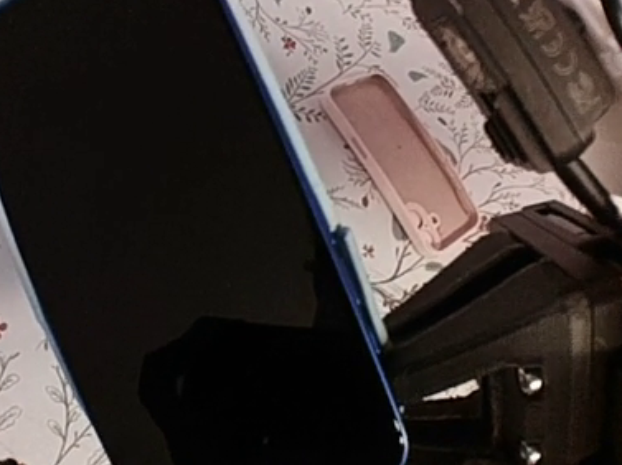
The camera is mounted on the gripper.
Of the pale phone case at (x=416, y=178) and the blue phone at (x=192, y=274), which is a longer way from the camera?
the pale phone case
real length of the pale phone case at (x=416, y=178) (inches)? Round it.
6 inches
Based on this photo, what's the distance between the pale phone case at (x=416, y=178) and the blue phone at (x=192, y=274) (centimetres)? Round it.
33 centimetres
